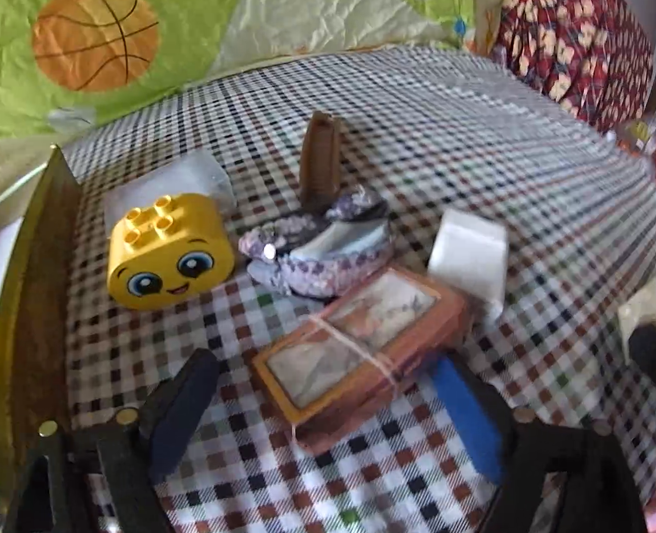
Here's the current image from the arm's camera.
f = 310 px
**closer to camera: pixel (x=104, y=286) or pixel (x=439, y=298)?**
Pixel (x=439, y=298)

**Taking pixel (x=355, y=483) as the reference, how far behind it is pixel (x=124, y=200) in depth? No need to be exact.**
6 centimetres

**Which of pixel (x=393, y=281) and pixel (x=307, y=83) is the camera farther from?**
Pixel (x=307, y=83)

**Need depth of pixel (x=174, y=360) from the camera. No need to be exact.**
12 centimetres

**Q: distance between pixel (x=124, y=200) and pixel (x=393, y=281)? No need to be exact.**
16 centimetres

